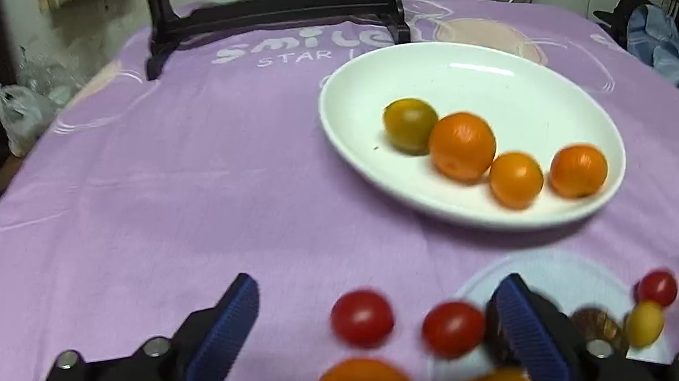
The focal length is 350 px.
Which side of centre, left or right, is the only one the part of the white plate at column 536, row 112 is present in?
right

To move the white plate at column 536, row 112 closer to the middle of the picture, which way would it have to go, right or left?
left

